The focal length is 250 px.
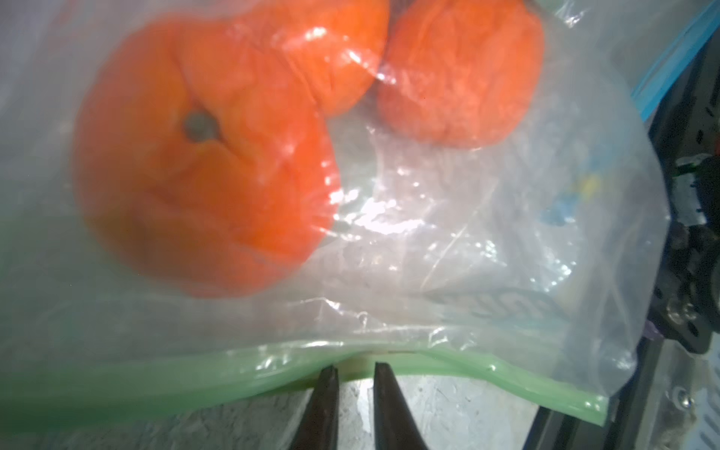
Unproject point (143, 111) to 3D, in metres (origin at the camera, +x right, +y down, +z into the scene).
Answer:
(-0.055, -0.028, 0.065)

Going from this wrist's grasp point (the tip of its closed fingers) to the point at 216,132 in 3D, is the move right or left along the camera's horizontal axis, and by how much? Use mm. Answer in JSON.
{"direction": "left", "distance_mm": 36}

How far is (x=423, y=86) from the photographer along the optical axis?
0.282 feet

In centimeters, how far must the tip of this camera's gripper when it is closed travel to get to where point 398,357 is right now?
2.9

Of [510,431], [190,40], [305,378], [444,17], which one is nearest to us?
[190,40]

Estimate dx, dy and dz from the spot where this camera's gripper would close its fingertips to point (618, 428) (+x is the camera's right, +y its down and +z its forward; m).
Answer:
(0.150, 0.057, 0.049)

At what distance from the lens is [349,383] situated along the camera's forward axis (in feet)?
0.375

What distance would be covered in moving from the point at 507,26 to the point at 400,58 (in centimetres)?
4.2

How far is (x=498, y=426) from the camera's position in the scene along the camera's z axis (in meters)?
0.128

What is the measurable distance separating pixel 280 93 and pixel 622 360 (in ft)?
0.744

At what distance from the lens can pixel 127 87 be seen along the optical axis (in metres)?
0.065

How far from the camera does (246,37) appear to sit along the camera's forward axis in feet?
0.214

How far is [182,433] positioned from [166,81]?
0.116 m

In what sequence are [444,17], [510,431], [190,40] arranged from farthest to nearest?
1. [510,431]
2. [444,17]
3. [190,40]

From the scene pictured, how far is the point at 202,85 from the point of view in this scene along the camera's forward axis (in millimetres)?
63

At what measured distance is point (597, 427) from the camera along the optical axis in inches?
5.56

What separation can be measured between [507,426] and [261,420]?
0.121 metres

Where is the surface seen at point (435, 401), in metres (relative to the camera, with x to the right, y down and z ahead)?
(0.039, 0.079, 0.122)

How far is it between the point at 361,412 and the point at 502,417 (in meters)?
0.075

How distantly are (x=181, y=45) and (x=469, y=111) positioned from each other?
0.293ft

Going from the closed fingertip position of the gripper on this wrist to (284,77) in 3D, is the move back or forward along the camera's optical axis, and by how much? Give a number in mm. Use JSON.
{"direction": "back", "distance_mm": 28}

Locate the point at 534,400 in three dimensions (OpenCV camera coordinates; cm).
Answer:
(9.5, 8.6, 13.3)

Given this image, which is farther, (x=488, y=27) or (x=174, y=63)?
(x=488, y=27)

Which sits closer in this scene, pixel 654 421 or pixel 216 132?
pixel 216 132

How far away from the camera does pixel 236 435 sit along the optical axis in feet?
0.332

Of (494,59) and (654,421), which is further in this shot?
(654,421)

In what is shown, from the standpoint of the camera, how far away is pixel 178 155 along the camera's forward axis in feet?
0.217
